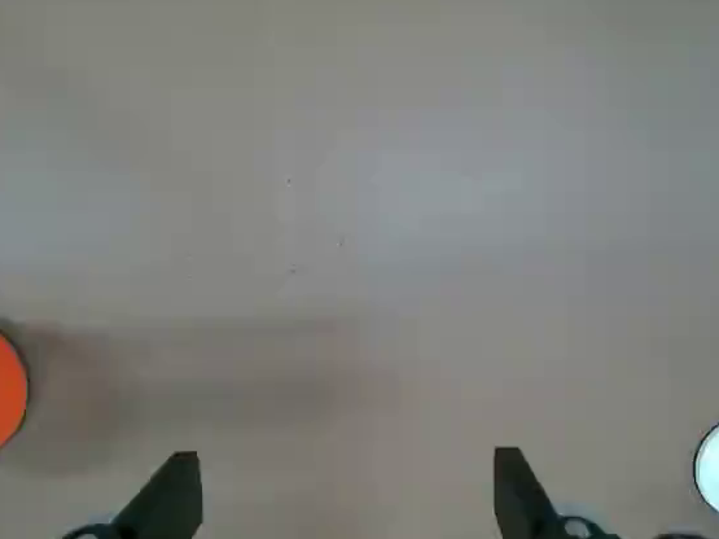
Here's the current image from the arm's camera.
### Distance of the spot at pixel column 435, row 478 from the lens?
Approximately 64.3 cm

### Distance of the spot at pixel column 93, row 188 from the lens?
Approximately 63.2 cm

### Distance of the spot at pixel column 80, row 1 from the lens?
Approximately 62.1 cm

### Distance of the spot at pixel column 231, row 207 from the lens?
Approximately 63.0 cm

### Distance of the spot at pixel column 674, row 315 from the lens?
Approximately 62.6 cm

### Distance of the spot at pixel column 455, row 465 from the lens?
Approximately 64.2 cm

